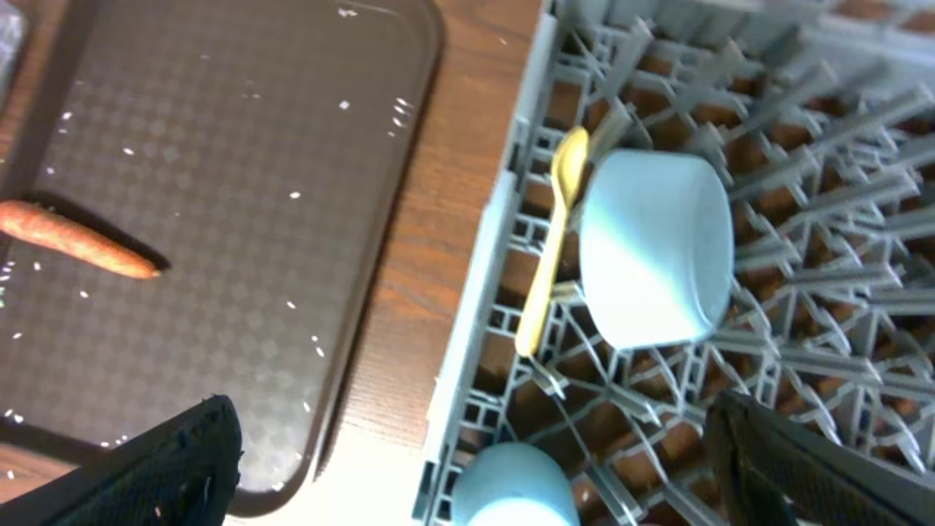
### How far left or right should I steer the arm to line up with the white bowl near (658, 228), in inches?
Right: 3.7 inches.

### Which way is the dark brown serving tray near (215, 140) from the fingertips, left or right, and how far, in inches?
Left: 7.7 inches.

### To aim at the spoon near (570, 158), where should the TCP go, across and up or down, in inches?
Right: 2.8 inches, up: 0.0 inches.

